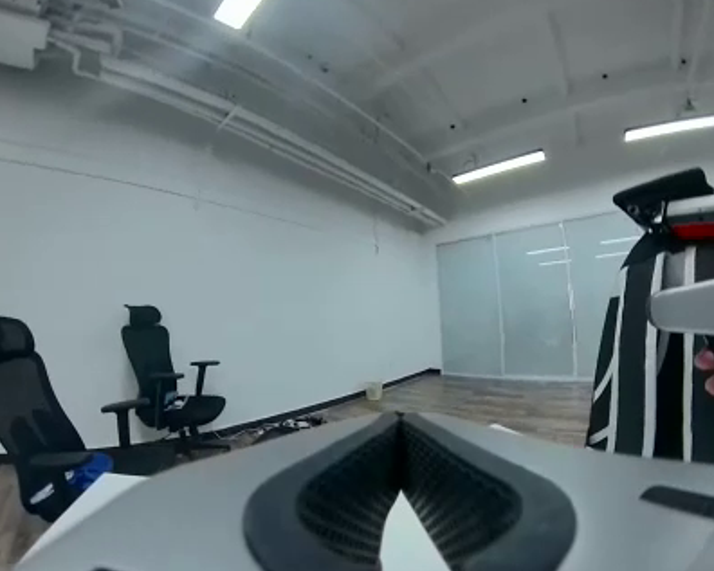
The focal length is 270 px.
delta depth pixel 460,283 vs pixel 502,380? 0.80 m
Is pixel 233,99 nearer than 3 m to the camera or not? Yes
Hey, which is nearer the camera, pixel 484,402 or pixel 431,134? Pixel 484,402
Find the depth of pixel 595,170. 2.92 m
